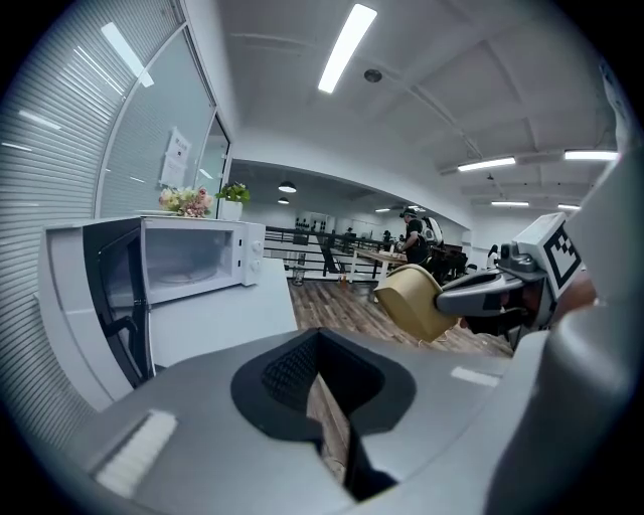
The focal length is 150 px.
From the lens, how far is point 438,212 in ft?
12.03

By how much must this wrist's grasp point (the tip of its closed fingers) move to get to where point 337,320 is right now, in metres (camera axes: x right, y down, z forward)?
(0.204, 0.748, 1.640)

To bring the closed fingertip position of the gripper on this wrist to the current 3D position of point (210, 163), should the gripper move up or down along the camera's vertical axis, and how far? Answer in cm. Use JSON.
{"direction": "up", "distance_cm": 129.9}

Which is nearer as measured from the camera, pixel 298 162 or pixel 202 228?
pixel 202 228

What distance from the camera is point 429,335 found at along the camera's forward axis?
0.16m

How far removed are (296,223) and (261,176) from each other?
1.60m

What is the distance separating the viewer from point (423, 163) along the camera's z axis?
3216 millimetres

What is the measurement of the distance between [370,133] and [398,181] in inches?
49.57

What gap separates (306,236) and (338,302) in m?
1.91

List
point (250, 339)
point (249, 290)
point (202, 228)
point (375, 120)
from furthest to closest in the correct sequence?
point (375, 120)
point (249, 290)
point (202, 228)
point (250, 339)

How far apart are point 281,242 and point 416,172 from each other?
3806 mm

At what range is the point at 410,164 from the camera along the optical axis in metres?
3.11

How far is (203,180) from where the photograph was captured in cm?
154.2

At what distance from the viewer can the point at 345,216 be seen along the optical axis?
14.767 feet

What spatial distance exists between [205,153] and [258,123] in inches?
55.02

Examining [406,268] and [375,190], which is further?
[375,190]

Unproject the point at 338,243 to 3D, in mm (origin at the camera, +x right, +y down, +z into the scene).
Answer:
(476, -276, 3876)

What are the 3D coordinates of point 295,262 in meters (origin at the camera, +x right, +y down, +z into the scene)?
(-0.564, 0.170, 3.418)

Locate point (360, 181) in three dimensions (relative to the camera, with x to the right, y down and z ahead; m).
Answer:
(0.821, -1.480, 2.842)

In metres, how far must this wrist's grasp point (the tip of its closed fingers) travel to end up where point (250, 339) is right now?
0.29

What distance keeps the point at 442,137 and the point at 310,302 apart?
4.63m

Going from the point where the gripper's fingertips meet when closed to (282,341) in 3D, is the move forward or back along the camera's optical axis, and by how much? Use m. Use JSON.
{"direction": "back", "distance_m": 0.028}

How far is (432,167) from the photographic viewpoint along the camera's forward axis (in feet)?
10.91

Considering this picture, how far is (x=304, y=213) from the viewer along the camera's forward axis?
4161 millimetres

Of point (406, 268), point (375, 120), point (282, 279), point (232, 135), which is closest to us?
point (406, 268)

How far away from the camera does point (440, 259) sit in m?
2.70
